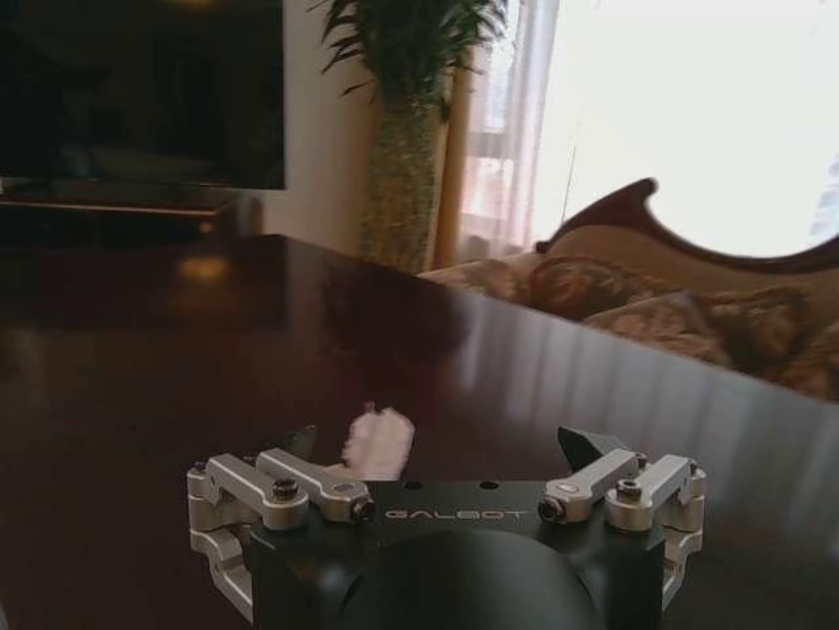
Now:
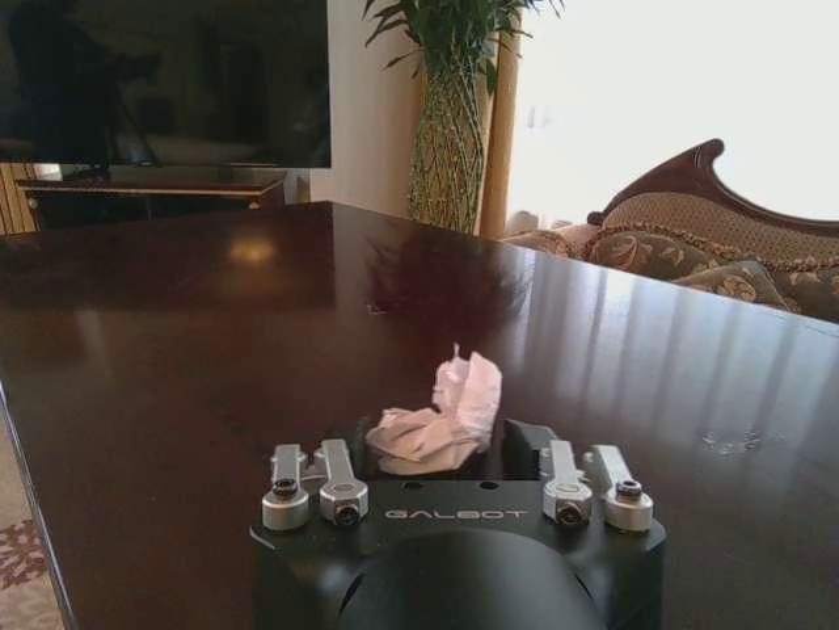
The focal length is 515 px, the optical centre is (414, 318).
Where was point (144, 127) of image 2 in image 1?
[93, 143]
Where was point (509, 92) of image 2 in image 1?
[461, 124]
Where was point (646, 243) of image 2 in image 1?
[586, 274]
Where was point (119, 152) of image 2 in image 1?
[64, 166]
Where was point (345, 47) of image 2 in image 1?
[302, 72]
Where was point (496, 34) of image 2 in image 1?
[448, 69]
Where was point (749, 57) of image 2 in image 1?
[679, 102]
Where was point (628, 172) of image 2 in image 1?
[573, 203]
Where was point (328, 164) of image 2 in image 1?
[282, 186]
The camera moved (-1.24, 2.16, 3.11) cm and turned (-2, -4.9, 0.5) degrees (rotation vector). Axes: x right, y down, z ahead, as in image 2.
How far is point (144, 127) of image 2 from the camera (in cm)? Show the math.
Same point in image 1: (93, 143)
Lens distortion: small
Corrected for the turn = (93, 143) rotated by (2, 4.9, -0.5) degrees = (146, 134)
Parallax in y = 134 − 127 = 7 px, too small to triangulate
Estimated depth ≈ 217.4 cm
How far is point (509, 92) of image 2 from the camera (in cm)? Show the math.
Same point in image 1: (461, 124)
Lens distortion: small
Corrected for the turn = (461, 124) rotated by (2, 4.9, -0.5) degrees = (505, 100)
Parallax in y = 100 − 92 = 8 px, too small to triangulate
Estimated depth ≈ 245.4 cm
